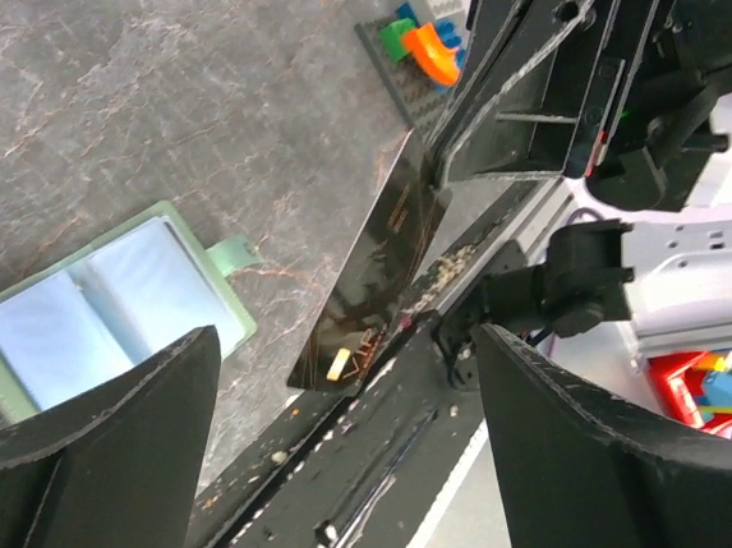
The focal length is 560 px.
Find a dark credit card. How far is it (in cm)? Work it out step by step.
Location: (392, 240)
Edges: (321, 389), (429, 167)
Size in the image = √((429 − 321)² + (389 − 167)²) = 247 px
Physical size ≈ 8.2 cm
Distance from the camera = focal length × physical size ÷ size in the image = 560 × 8.2 ÷ 247 = 18.6 cm
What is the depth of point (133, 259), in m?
0.318
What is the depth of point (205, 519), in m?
0.327
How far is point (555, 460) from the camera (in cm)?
9.4
